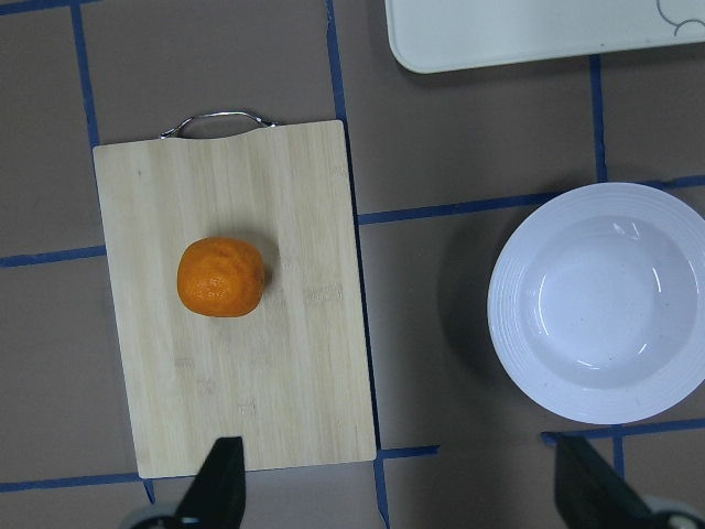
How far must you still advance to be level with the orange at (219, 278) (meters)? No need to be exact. about 0.27 meters
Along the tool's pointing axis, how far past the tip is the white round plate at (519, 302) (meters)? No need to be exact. about 0.31 meters
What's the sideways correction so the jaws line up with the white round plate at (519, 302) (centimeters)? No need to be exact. right 14 centimeters
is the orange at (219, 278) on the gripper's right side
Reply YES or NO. NO
